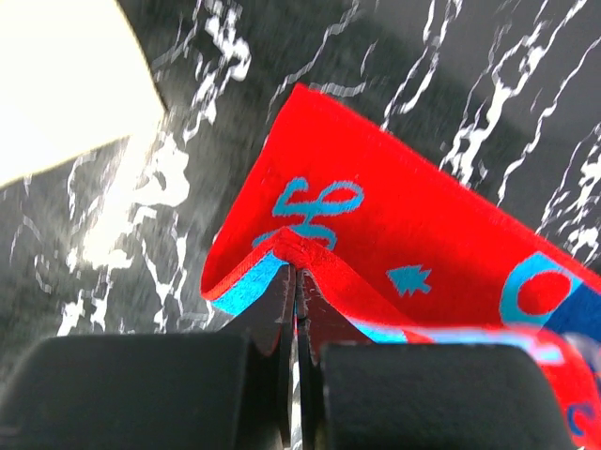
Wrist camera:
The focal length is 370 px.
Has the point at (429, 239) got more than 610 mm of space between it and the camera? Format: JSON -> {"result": false}
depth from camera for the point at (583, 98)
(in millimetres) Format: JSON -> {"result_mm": 236}
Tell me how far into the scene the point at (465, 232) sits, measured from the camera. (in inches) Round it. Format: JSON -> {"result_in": 10}
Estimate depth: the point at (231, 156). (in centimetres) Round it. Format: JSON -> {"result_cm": 21}
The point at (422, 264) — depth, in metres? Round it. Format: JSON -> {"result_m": 0.26}
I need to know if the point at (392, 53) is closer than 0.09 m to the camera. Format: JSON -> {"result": false}
